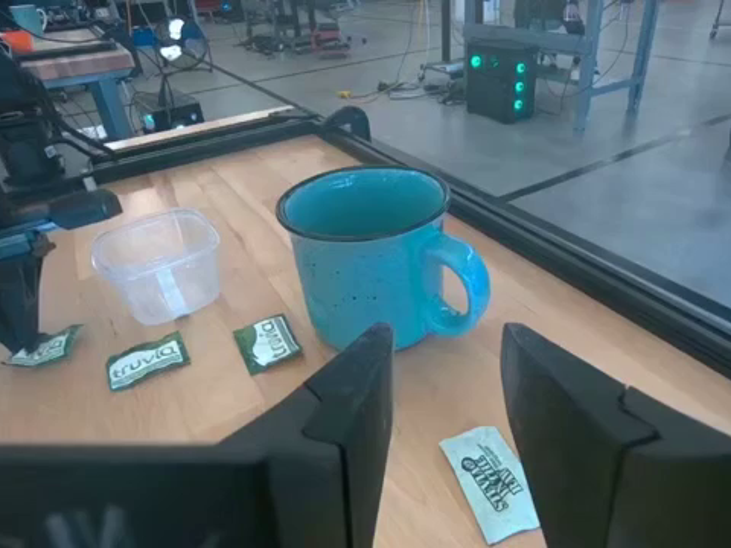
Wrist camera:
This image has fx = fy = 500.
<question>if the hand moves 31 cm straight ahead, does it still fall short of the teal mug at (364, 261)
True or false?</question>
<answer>false</answer>
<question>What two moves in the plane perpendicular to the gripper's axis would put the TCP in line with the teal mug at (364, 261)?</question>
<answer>left by 1.2 in, down by 1.6 in</answer>
